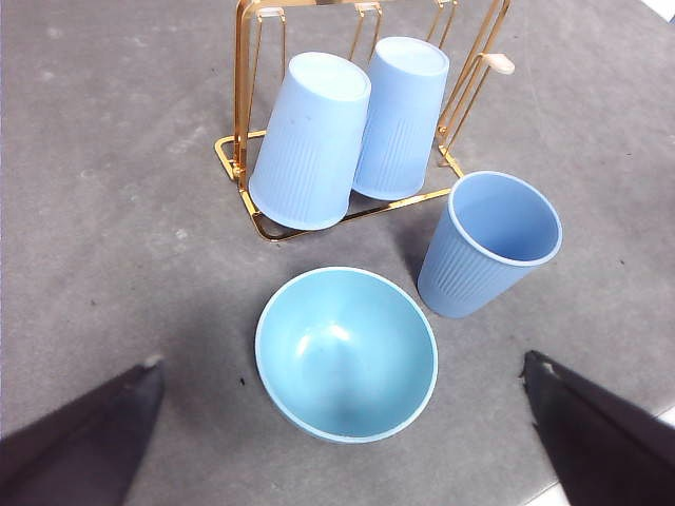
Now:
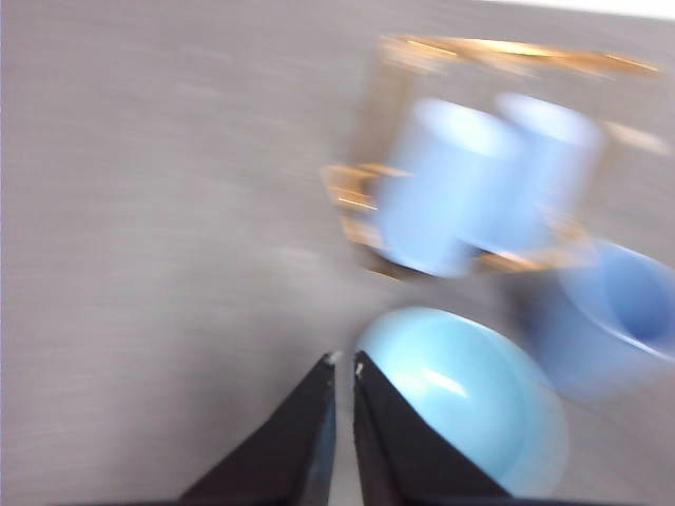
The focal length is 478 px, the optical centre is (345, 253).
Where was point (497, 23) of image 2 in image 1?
out of view
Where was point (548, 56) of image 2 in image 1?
out of view
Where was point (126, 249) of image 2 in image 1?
out of view
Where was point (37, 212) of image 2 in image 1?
out of view
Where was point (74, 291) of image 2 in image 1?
out of view
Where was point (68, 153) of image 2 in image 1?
out of view
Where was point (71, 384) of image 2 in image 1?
out of view
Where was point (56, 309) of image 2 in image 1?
out of view
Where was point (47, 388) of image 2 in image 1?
out of view
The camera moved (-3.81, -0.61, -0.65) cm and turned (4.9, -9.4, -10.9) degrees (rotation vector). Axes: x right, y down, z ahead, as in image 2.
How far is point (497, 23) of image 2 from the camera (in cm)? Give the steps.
Same point in image 1: out of view, so can't triangulate
Depth by eye ~ 75.9 cm
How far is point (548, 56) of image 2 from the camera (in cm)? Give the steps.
Same point in image 1: out of view, so can't triangulate
Depth by eye ~ 35.3 cm
